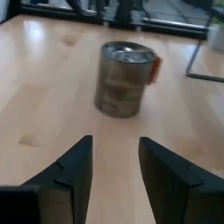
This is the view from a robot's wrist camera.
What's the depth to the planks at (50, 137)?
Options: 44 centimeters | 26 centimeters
26 centimeters
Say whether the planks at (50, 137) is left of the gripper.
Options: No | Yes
Yes
